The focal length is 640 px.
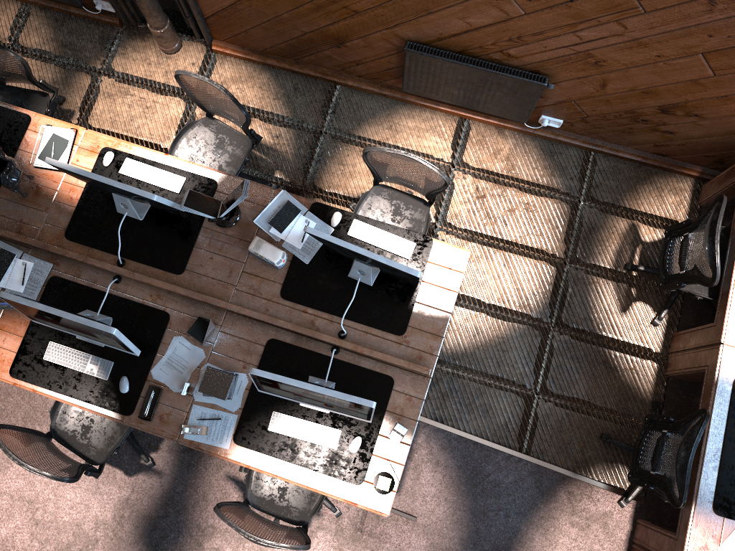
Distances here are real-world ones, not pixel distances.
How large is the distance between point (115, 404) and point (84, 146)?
5.78 feet

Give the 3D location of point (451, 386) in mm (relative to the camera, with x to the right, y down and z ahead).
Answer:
(617, 818, 4695)

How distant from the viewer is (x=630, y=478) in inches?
163

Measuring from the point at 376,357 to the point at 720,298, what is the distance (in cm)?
231

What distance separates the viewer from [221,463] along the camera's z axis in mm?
4592

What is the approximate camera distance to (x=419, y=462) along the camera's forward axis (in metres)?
4.58

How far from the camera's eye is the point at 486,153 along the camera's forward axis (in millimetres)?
5075

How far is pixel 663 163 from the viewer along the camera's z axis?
4.97 m

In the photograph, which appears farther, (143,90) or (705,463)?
(143,90)

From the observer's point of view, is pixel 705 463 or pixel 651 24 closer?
pixel 651 24

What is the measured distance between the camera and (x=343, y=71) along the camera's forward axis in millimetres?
5103

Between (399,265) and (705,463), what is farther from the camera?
(705,463)

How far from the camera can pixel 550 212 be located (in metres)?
4.97

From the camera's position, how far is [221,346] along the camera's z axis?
4.03 meters

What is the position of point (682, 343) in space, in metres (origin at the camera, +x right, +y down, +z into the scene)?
(2.26, 0.48, 4.55)

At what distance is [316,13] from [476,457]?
11.0ft

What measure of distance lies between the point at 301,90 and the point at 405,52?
1127 mm

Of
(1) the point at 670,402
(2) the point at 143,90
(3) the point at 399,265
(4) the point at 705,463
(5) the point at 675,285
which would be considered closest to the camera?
(3) the point at 399,265

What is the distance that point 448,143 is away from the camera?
16.7 ft

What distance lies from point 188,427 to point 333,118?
8.73 ft

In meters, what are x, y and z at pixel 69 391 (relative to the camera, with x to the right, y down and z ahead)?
(-1.87, 0.73, 3.98)

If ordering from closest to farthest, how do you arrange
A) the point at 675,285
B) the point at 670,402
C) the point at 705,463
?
the point at 705,463 < the point at 675,285 < the point at 670,402

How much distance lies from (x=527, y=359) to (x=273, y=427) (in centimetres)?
197
